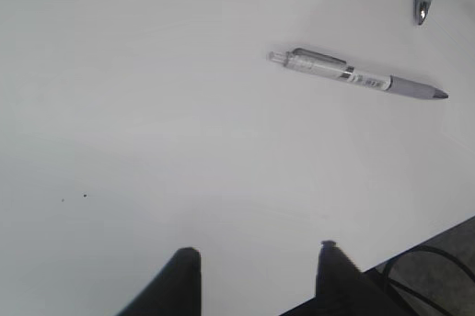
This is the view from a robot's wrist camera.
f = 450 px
range to the grey pen @ <303, 61> from gripper tips - 22.4 centimeters
